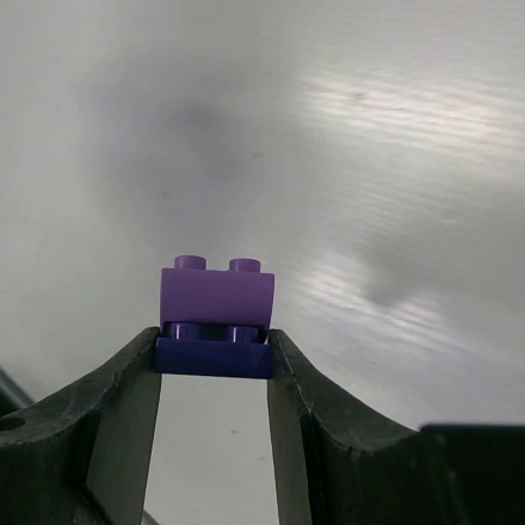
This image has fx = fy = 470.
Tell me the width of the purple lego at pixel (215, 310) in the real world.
31 mm
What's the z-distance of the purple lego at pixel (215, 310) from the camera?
132 mm
